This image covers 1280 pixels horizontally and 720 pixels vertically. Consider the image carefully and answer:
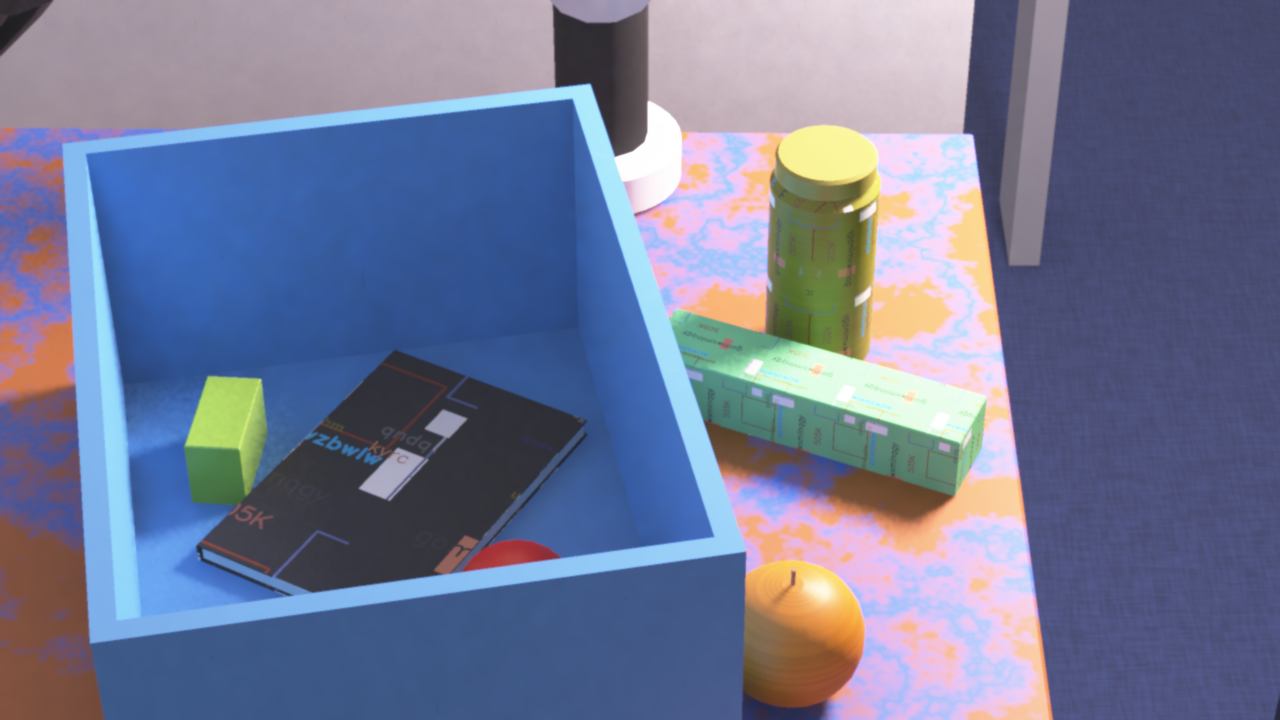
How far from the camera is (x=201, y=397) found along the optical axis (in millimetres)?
1522

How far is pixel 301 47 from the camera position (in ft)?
6.346

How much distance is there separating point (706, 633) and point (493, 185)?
1.279ft

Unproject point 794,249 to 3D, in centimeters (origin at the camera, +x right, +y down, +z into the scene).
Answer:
(8.9, -6.4, 154.6)

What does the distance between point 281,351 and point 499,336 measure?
0.132 metres

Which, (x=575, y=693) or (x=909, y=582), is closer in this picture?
(x=575, y=693)

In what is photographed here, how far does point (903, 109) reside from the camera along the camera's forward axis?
1.958m

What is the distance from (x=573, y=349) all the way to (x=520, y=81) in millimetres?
384

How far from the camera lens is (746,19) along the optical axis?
75.29 inches

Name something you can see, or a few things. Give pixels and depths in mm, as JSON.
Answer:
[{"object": "jar", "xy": [823, 240], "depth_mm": 1535}, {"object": "box", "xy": [226, 440], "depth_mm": 1493}]

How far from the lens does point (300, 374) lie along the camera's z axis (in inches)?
63.19

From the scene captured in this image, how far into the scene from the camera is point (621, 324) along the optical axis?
4.782 ft

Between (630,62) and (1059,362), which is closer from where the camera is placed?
(630,62)

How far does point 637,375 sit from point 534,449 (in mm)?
132

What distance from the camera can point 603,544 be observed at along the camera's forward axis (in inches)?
58.61

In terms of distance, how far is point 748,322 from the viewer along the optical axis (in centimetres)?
164.7

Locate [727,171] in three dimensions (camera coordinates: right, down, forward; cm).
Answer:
(5.8, -12.4, 177.2)

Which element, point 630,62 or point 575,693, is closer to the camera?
point 575,693
